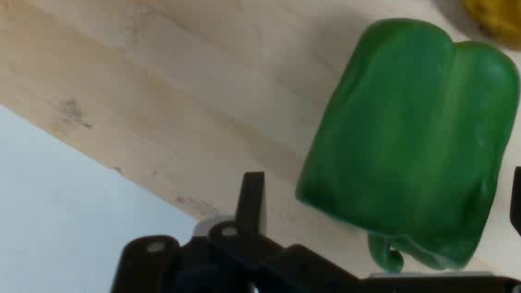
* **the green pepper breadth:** 6.2 centimeters
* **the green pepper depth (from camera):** 18.3 centimeters
